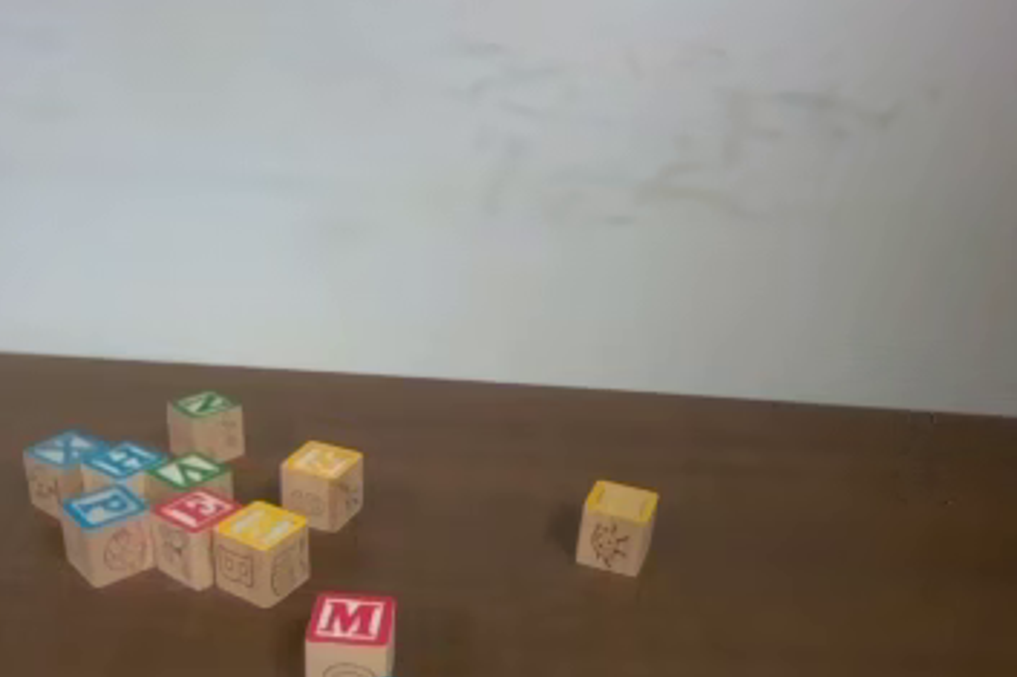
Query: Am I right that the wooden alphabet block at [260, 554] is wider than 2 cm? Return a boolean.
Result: True
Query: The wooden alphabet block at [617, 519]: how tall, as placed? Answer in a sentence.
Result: As it sits, the wooden alphabet block at [617, 519] is 3.2 cm tall.
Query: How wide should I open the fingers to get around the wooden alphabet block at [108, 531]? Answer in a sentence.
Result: The width of the wooden alphabet block at [108, 531] is 3.6 cm.
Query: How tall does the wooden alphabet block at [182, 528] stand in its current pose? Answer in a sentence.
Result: The wooden alphabet block at [182, 528] stands 3.2 cm high.
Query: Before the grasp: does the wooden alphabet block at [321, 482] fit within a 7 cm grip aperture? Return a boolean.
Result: True
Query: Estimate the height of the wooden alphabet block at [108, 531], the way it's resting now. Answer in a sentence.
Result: The wooden alphabet block at [108, 531] stands 3.2 cm high.
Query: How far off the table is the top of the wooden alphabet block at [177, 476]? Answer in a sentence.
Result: Measured up from the table, the highest point of the wooden alphabet block at [177, 476] is at 3.1 cm.
